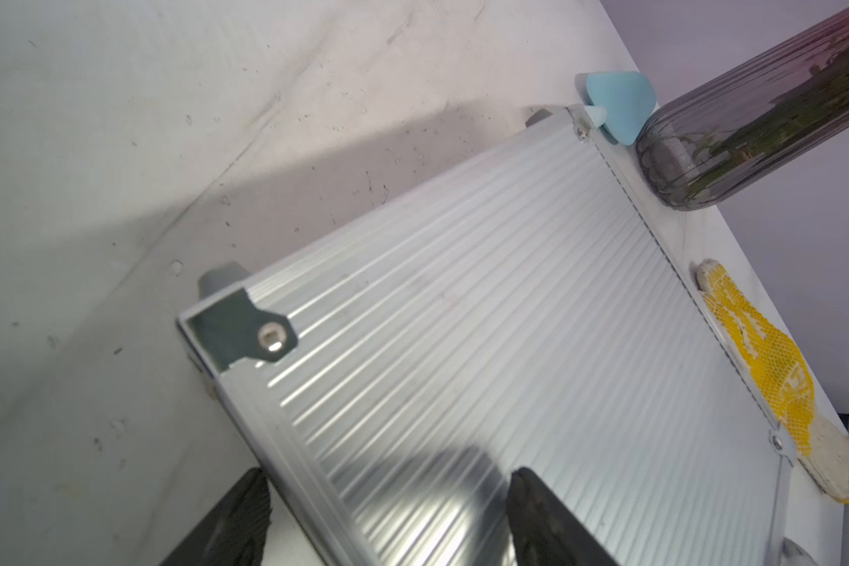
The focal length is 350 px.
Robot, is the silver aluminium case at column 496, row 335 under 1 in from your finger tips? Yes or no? no
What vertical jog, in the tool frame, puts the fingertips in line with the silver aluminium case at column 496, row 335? up by 1.0 in
